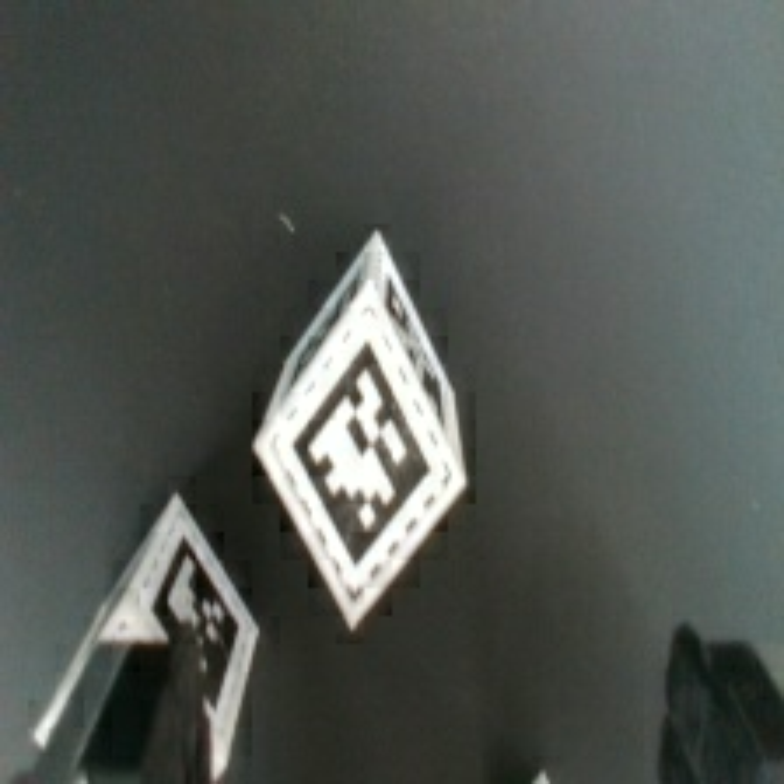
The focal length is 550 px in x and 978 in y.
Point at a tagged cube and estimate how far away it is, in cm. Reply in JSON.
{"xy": [358, 439], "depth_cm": 11.1}
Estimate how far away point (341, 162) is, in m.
0.130
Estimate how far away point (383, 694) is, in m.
0.156
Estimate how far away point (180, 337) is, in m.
0.137
